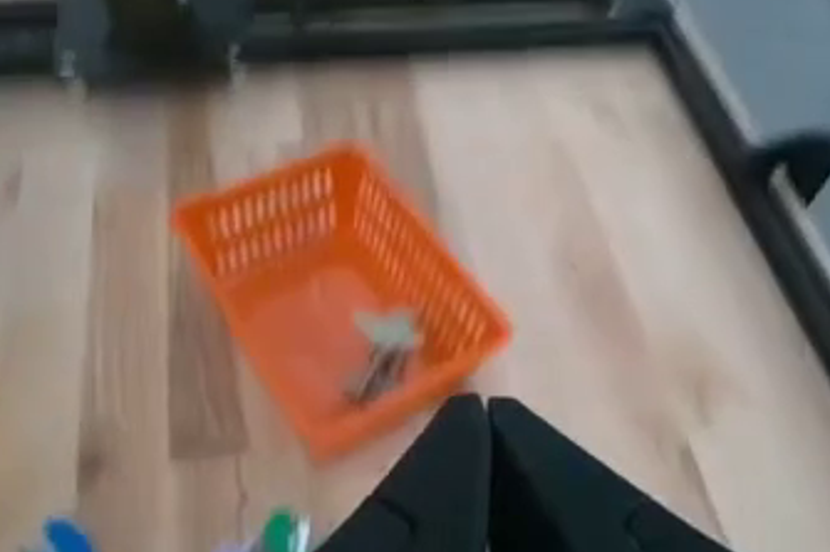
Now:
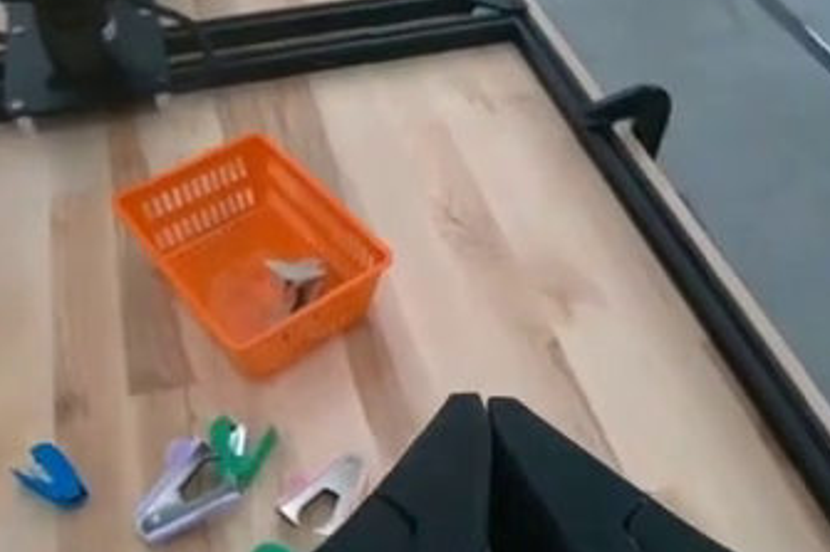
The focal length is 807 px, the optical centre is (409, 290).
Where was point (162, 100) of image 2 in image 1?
[238, 77]
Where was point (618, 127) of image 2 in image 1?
[774, 177]
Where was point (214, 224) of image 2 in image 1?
[287, 244]
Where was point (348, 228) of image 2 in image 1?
[453, 280]
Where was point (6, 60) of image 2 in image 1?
[60, 7]
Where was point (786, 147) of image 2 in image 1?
out of view
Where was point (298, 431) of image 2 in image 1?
hidden
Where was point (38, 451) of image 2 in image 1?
[52, 529]
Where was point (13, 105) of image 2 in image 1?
[64, 63]
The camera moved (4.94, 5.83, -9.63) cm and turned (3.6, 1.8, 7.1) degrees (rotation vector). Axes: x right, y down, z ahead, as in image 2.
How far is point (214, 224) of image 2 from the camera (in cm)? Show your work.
Match in image 1: (287, 244)
Lens distortion: small
Corrected for the turn = (287, 244) rotated by (-3.6, -1.8, -7.1) degrees = (259, 312)
Parallax in y = 312 − 224 = 88 px
Pixels from centre = 312 − 290 = 22 px
Depth = (focal length × move down − pixels from centre × move ahead) / parallax = (807 × 5.83 − 22 × (-9.63)) / 88 = (4704.81 − (-211.86)) / 88 = 4916.67 / 88 = 55.9 cm
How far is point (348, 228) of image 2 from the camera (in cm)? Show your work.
Match in image 1: (453, 280)
Lens distortion: small
Corrected for the turn = (453, 280) rotated by (-3.6, -1.8, -7.1) degrees = (429, 327)
Parallax in y = 327 − 228 = 99 px
Pixels from centre = 327 − 290 = 37 px
Depth = (focal length × move down − pixels from centre × move ahead) / parallax = (807 × 5.83 − 37 × (-9.63)) / 99 = (4704.81 − (-356.31)) / 99 = 5061.12 / 99 = 51.1 cm
